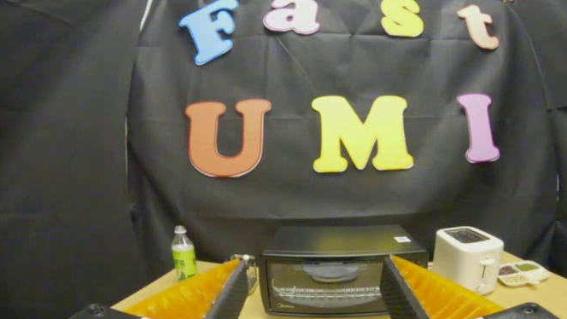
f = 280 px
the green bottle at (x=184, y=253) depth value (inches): 25.7
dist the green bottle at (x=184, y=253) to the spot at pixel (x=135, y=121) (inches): 25.7
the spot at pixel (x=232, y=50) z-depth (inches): 41.1
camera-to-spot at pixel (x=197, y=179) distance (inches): 38.2
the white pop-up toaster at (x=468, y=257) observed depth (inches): 19.0
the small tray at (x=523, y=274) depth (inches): 18.8
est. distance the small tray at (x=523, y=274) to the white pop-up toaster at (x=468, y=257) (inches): 10.3
